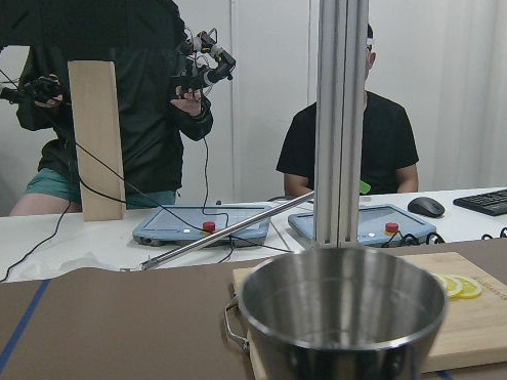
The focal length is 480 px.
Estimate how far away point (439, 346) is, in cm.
45.7
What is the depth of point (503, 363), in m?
0.461
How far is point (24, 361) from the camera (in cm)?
45.4
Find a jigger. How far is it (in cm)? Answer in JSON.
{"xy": [343, 321], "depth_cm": 15.3}
